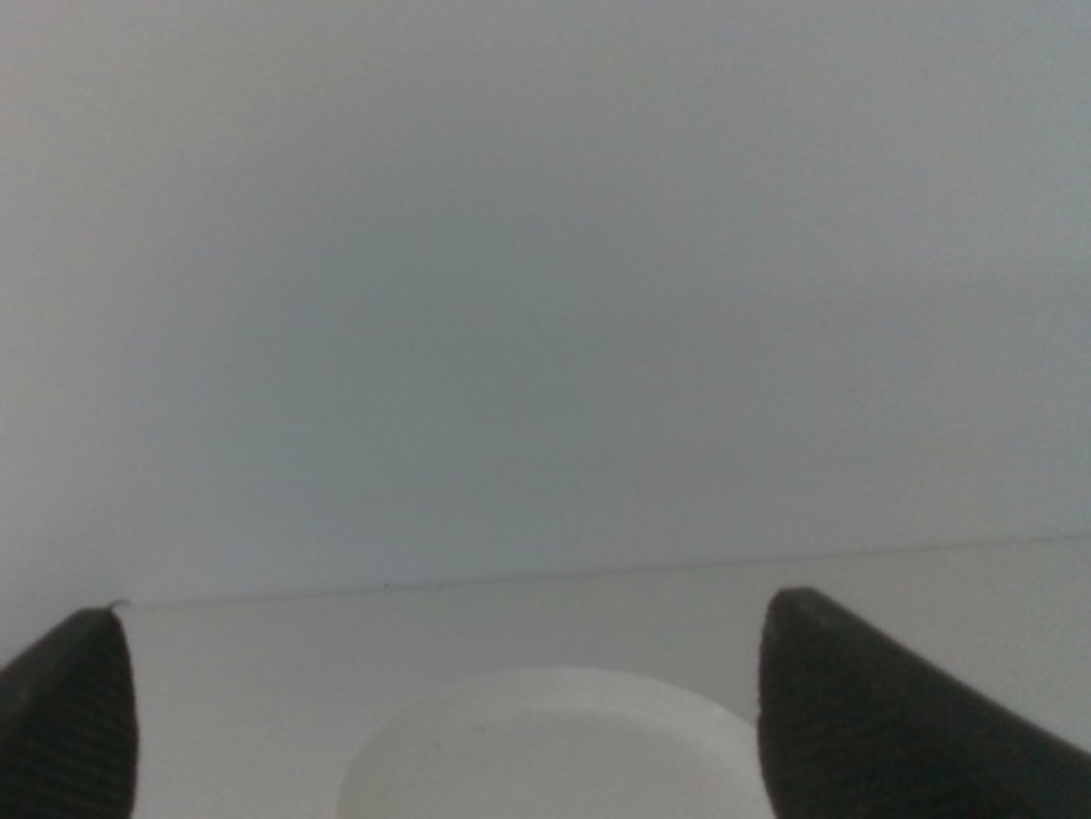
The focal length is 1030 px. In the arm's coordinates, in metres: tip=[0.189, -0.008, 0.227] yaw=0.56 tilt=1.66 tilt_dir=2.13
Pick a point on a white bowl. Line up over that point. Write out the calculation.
White bowl: at (562, 751)
Where the gripper would land: below the picture
Gap right in the picture ≈ 0.051 m
Gap up in the picture ≈ 0.301 m
Picture right, in the arm's axes = (cos(yaw), sin(yaw)) = (cos(0.56), sin(0.56)) = (0.847, 0.531)
Picture up, in the arm's axes = (-sin(yaw), cos(yaw)) = (-0.531, 0.847)
Move = gap right × picture right + gap up × picture up = 0.051 × (0.847, 0.531) + 0.301 × (-0.531, 0.847) = (-0.117, 0.282) m
Goal = tip + move = (0.189, -0.008) + (-0.117, 0.282) = (0.072, 0.274) m
Distance to move = √((-0.117)² + 0.282²) = 0.305 m
Lined up before moving (within 0.02 m)? 0.305 ≥ 0.02, so no
